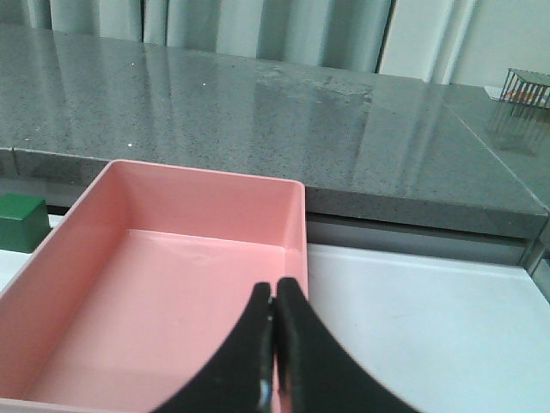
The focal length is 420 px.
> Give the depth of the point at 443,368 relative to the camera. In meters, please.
approx. 0.447 meters
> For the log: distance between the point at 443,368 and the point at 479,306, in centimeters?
approx. 12.7 centimeters
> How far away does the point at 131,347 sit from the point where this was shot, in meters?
approx. 0.413 meters
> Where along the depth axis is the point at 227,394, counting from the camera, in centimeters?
approx. 6.5 centimeters
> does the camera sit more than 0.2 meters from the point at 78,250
yes
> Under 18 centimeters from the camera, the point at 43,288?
no
